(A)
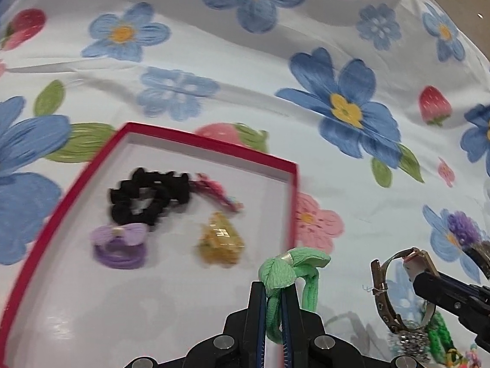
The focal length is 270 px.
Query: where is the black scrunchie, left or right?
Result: Left
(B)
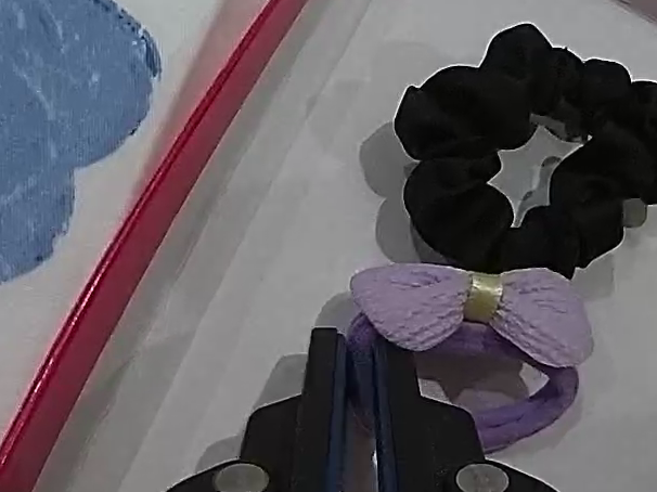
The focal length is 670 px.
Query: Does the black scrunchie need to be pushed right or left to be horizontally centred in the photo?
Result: Left
